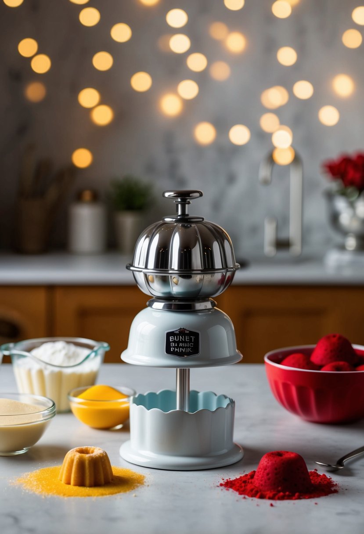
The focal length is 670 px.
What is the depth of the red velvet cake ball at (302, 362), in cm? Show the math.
Opposite edges: (281, 362), (319, 368)
True span: about 6.3 cm
Span in pixels = sqrt((319 - 281)^2 + (368 - 362)^2) = 38 px
Depth = focal length * true span / span in pixels = 670 * 6.3 / 38 = 111.1 cm
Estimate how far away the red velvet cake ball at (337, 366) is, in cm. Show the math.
Opposite edges: (320, 368), (353, 368)
True span: about 5.2 cm
Span in pixels = 353 - 320 = 33 px
Depth = focal length * true span / span in pixels = 670 * 5.2 / 33 = 105.6 cm
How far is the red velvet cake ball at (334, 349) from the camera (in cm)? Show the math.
Opposite edges: (310, 355), (357, 355)
True span: about 7.8 cm
Span in pixels = 357 - 310 = 47 px
Depth = focal length * true span / span in pixels = 670 * 7.8 / 47 = 111.2 cm
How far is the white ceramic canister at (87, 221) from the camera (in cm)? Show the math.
Opposite edges: (87, 188), (87, 254)
True span: about 28.7 cm
Span in pixels = 254 - 188 = 66 px
Depth = focal length * true span / span in pixels = 670 * 28.7 / 66 = 291.3 cm
